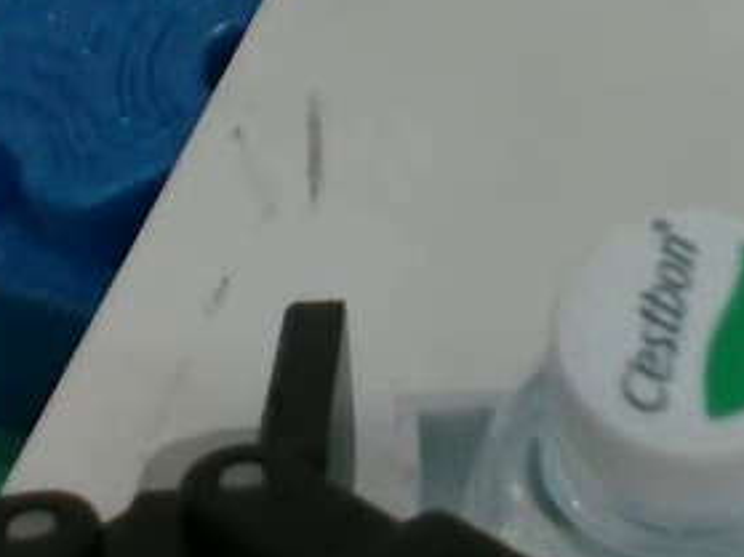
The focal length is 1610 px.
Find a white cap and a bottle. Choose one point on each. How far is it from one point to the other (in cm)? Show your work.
White cap: pixel (689, 353), depth ≈ 17.6 cm
Bottle: pixel (665, 465), depth ≈ 17.2 cm
Gap across the image ≈ 1.2 cm
Depth gap = 17.6 − 17.2 = 0.4 cm
Straight-line distance = √(gap across the image² + depth gap²) = √(1.2² + 0.4²) = 1.3 cm
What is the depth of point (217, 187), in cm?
40.7
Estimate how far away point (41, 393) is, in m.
0.557
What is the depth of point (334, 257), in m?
0.394
